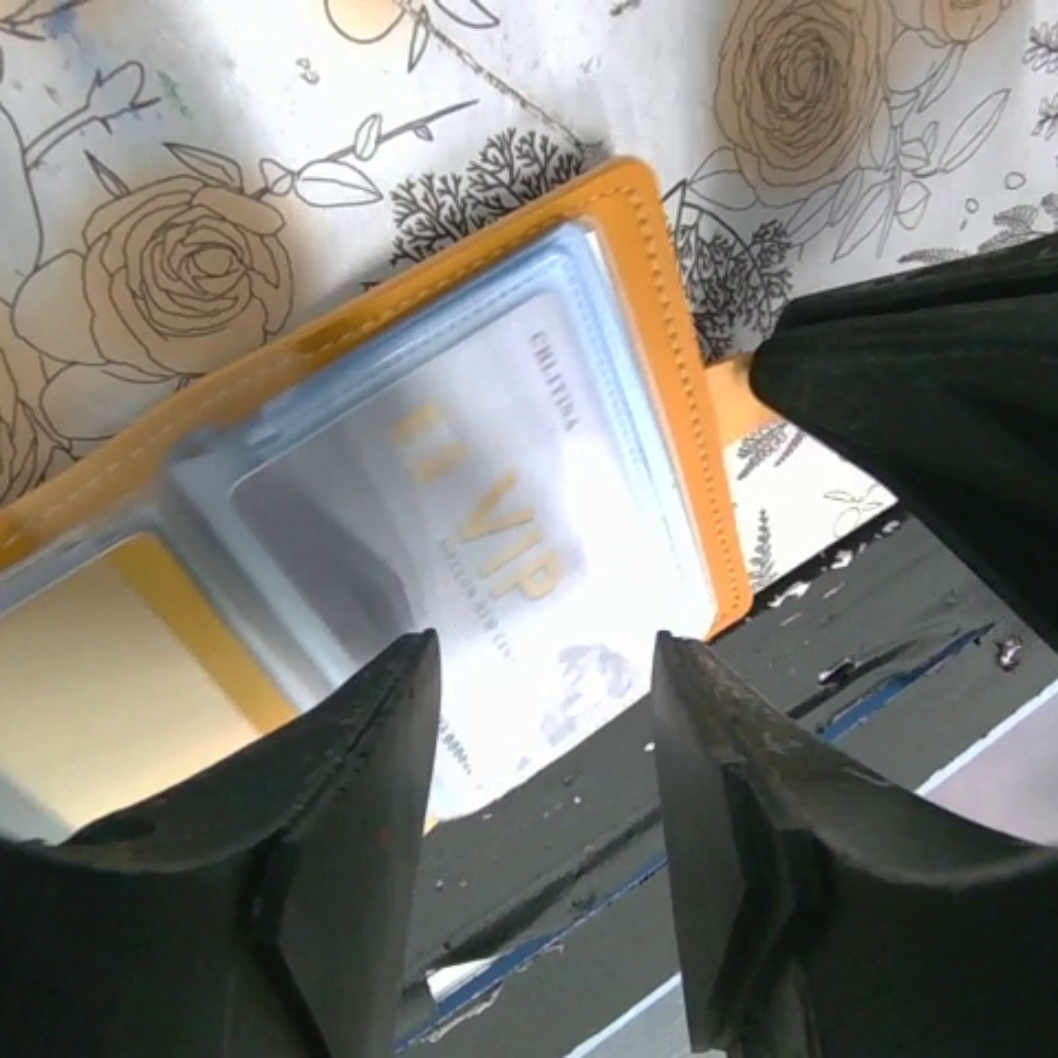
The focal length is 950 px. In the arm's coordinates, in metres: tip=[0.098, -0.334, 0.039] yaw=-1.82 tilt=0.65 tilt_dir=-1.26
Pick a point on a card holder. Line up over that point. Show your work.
Card holder: at (95, 571)
Where the gripper would land: (498, 607)
Offset right in the image ≈ -0.058 m
Offset up in the image ≈ 0.025 m
Image right, in the arm's axes = (cos(yaw), sin(yaw)) = (cos(-1.82), sin(-1.82)) = (-0.247, -0.969)
Image up, in the arm's axes = (-sin(yaw), cos(yaw)) = (0.969, -0.247)
Move = offset right × image right + offset up × image up = -0.058 × (-0.247, -0.969) + 0.025 × (0.969, -0.247) = (0.039, 0.050) m
New position = tip + move = (0.098, -0.334) + (0.039, 0.050) = (0.137, -0.284) m
Distance to move = √(0.039² + 0.050²) = 0.063 m
Lined up before the move (within 0.02 m)? 0.063 ≥ 0.02, so no
